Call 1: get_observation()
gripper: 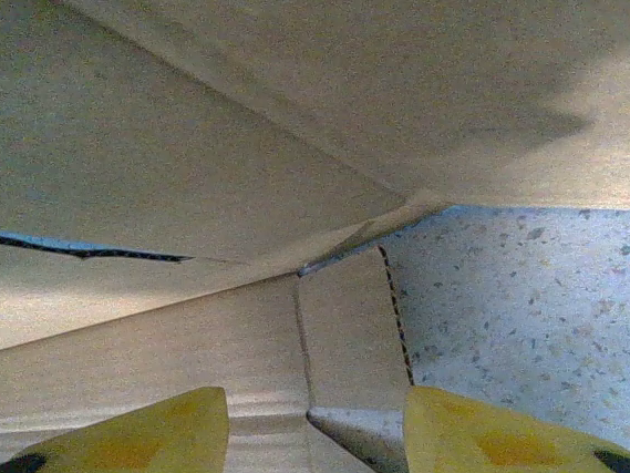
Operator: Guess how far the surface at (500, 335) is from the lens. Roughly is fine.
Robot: 120 millimetres
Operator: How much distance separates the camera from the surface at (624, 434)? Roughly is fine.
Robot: 103 millimetres
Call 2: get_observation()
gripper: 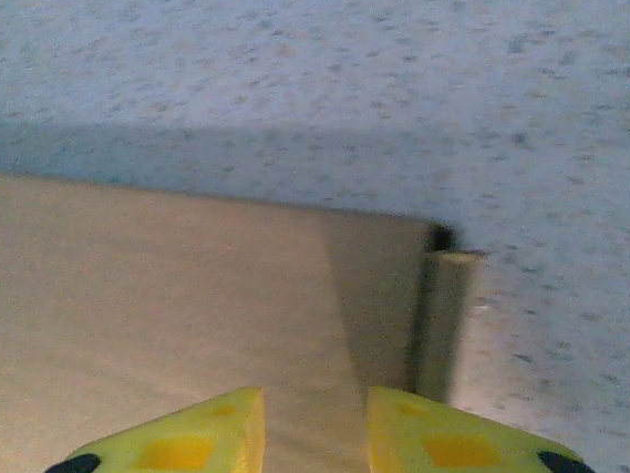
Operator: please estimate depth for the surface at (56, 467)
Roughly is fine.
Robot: 59 millimetres
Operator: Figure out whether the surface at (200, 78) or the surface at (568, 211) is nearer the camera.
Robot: the surface at (568, 211)
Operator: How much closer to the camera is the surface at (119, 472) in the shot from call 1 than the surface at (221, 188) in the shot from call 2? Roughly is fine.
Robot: 122 millimetres
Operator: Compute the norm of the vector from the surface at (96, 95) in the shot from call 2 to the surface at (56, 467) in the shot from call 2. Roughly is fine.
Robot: 200 millimetres
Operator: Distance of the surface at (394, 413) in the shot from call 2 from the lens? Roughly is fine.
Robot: 75 millimetres
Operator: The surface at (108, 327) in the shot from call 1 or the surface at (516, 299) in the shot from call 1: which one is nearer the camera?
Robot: the surface at (516, 299) in the shot from call 1
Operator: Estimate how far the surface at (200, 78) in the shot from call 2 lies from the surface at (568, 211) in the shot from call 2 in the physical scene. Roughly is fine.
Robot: 154 millimetres
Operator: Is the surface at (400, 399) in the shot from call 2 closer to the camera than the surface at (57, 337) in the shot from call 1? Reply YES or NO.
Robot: YES
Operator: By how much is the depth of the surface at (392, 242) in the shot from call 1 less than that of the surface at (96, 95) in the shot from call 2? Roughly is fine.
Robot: 75 millimetres
